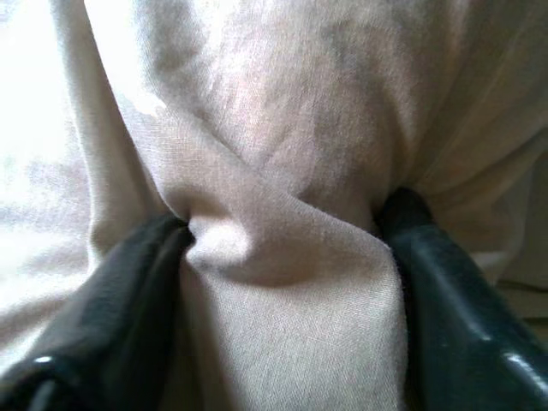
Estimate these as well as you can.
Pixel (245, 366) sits 2.7 inches from the camera.
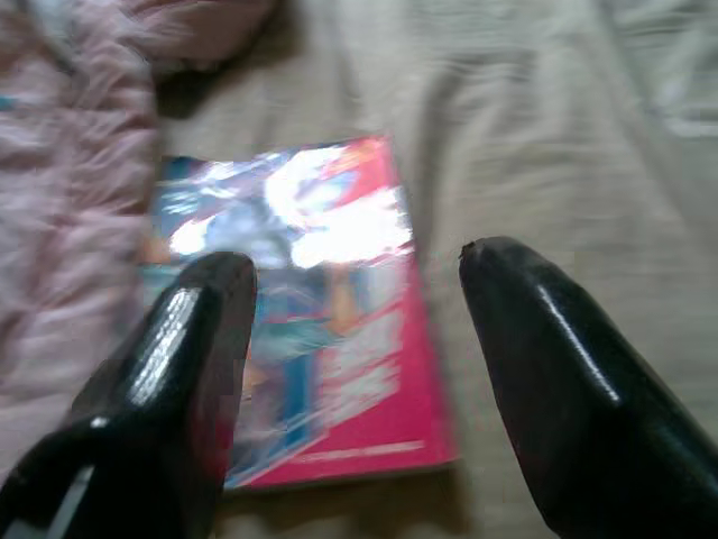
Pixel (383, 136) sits 11.9 inches from the camera.
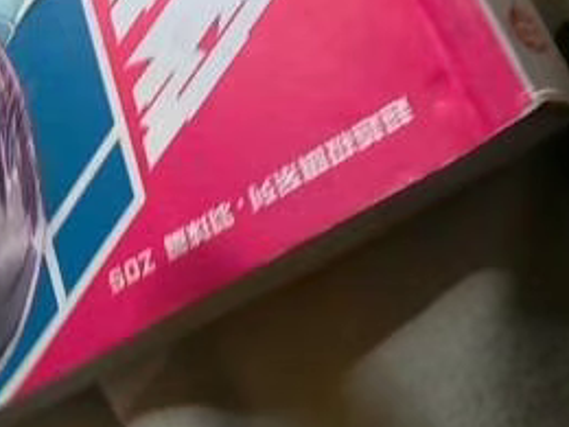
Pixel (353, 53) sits 3.5 inches from the camera.
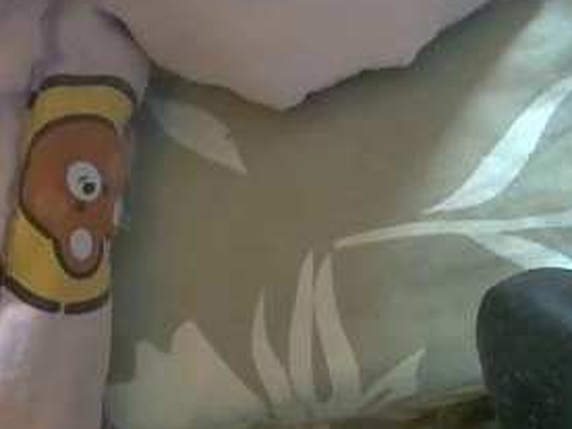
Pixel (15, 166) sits 9.4 inches from the camera.
